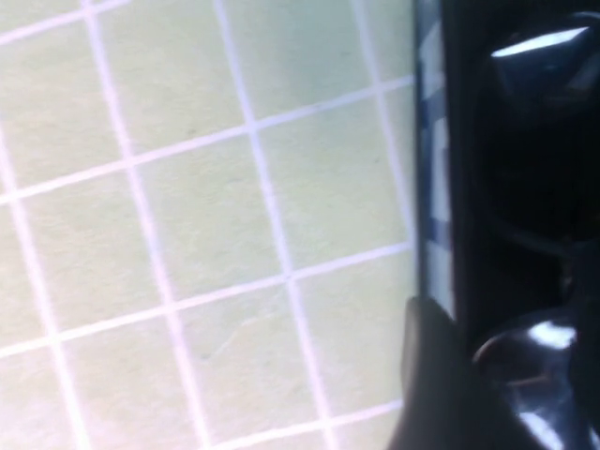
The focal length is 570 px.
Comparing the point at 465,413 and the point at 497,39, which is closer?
the point at 465,413

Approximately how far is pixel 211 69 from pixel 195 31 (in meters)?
0.012

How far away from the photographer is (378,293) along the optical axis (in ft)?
0.580

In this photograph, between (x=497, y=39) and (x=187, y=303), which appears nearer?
(x=497, y=39)

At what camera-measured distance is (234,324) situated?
0.595 ft

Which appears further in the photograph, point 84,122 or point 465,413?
point 84,122

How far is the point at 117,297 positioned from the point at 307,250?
6.3 centimetres

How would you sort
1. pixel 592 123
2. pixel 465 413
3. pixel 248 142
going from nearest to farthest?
pixel 465 413, pixel 592 123, pixel 248 142

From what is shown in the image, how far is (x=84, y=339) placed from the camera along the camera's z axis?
18.6 cm

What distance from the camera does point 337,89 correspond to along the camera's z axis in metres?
0.171

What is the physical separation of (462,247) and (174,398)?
0.103 m

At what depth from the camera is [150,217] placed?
0.591ft

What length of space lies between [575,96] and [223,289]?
115mm

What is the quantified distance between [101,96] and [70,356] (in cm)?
8.4

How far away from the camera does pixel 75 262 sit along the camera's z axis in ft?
0.601

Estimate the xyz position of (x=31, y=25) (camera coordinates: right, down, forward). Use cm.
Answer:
(-8.2, -6.5, 17.6)

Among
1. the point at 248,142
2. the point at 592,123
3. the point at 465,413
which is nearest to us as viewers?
the point at 465,413

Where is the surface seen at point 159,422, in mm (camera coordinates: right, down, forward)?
(-45, 60, 187)

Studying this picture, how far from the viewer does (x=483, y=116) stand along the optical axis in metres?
0.161

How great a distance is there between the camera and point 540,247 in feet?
0.523

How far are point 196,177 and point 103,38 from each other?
5.1 cm

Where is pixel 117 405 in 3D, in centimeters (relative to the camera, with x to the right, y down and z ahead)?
(-5.9, 5.5, 18.7)

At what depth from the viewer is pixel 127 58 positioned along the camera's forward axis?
6.91 inches
